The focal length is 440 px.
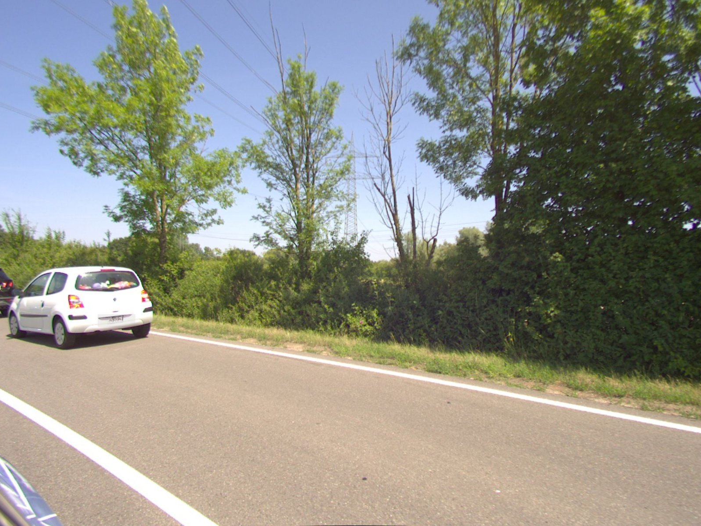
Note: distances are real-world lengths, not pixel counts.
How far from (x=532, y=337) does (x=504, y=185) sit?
8.60 feet

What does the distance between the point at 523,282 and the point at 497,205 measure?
1.52 m

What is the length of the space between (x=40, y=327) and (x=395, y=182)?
7.78m

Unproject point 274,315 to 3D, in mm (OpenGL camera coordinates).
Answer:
(-1854, -1237, -10668)

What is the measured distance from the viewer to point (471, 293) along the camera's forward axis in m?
7.83

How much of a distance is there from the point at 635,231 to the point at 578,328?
1689 millimetres

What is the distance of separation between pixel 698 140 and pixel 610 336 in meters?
2.85

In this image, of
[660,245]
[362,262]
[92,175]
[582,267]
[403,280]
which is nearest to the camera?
[660,245]

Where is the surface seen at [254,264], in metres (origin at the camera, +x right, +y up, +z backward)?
(-3.09, -0.05, -14.16)

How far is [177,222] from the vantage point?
14.5 meters

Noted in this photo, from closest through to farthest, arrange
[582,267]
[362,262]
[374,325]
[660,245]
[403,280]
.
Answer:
1. [660,245]
2. [582,267]
3. [374,325]
4. [403,280]
5. [362,262]

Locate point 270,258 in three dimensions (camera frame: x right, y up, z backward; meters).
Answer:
(-2.63, 0.15, -14.41)

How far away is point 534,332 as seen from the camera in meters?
6.77

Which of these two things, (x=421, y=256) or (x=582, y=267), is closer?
(x=582, y=267)

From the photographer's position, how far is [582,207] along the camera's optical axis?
266 inches

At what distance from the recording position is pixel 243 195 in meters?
18.0

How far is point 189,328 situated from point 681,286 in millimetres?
9267

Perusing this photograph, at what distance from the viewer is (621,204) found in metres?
6.37

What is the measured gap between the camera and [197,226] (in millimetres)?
14923

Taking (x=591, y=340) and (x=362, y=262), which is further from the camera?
(x=362, y=262)

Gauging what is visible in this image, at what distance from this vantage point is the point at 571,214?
6.97m

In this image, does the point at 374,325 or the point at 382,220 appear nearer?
the point at 374,325

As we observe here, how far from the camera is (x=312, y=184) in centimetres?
1139
